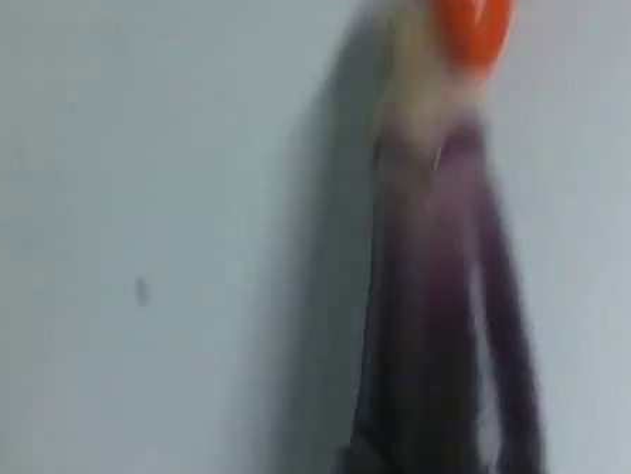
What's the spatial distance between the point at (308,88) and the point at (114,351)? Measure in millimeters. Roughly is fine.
I get 74mm.

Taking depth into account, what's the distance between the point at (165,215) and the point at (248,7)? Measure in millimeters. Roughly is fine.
About 52mm, straight-line.

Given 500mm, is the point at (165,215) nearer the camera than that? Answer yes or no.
Yes

